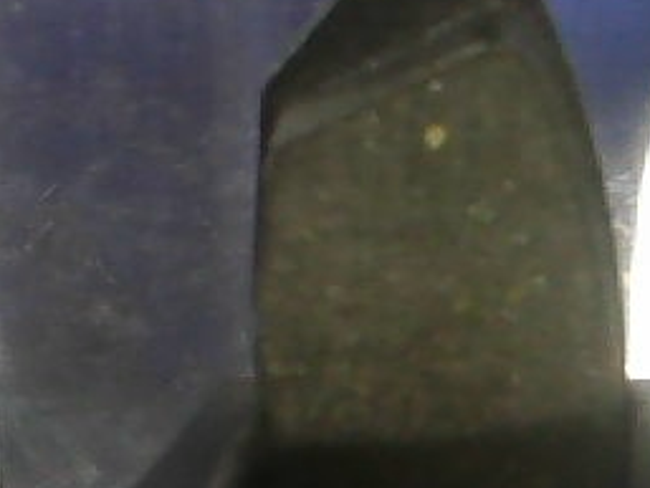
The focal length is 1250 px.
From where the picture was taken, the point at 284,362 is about 10.8 cm away.
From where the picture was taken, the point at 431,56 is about 10.0 cm away.
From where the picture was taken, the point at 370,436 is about 10.9 cm away.
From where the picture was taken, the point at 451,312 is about 10.6 cm away.
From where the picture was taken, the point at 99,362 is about 36.4 cm away.
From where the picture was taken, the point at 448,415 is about 10.8 cm away.
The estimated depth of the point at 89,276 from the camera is 38.2 cm.
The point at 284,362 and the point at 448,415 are 1.5 cm apart.
